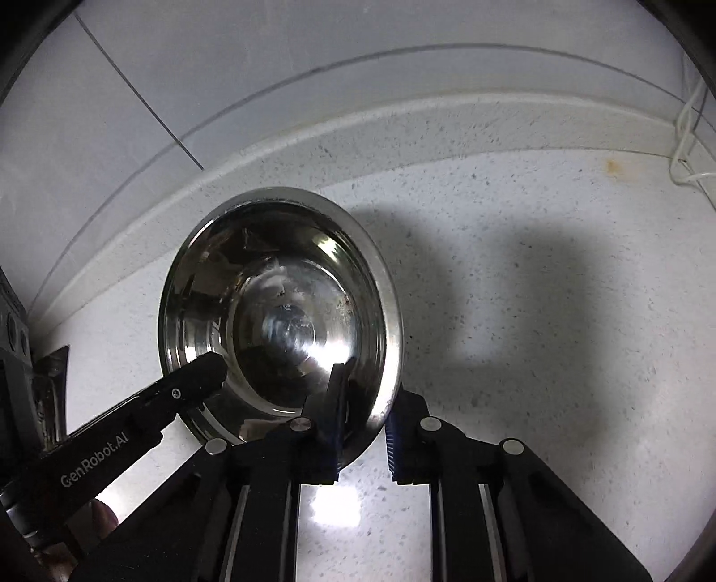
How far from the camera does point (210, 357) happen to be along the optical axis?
112 mm

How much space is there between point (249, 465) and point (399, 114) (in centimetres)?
19.9

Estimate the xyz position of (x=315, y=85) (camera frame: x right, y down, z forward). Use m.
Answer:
(-0.028, -0.137, 0.134)

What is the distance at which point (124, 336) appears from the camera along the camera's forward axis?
20.5cm

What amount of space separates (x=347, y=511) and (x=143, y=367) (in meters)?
0.204

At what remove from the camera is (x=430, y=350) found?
13.2 centimetres

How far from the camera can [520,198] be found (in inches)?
5.73

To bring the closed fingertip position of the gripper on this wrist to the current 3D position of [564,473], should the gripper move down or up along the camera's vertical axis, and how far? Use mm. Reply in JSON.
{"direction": "down", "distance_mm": 52}

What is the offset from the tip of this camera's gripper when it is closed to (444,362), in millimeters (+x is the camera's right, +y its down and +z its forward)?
(41, -7, -1)

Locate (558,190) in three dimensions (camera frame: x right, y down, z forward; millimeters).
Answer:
(136, -76, 140)

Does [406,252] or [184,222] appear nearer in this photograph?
[406,252]

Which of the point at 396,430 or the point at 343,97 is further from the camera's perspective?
the point at 343,97

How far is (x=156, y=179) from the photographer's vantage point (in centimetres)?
17.0

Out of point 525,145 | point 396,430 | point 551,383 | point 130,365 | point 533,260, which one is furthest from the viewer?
point 130,365

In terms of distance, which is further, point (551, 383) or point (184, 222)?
point (184, 222)

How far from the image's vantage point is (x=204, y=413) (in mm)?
108

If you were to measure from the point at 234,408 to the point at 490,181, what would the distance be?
0.661 ft

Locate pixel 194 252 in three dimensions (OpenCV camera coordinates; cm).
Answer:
(-8.1, -2.4, 11.7)

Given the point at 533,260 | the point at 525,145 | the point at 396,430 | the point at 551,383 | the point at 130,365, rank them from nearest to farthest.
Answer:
the point at 396,430 < the point at 551,383 < the point at 533,260 < the point at 525,145 < the point at 130,365

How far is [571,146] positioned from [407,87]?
0.145 metres

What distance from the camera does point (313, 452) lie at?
0.069m

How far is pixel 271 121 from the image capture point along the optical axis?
0.503ft

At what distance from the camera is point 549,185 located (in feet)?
0.470

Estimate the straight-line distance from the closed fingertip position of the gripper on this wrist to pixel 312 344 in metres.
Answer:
0.029

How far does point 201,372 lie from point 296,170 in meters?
0.154

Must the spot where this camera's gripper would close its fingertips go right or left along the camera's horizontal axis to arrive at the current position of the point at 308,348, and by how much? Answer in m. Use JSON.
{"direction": "left", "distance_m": 0.026}

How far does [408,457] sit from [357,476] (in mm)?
71
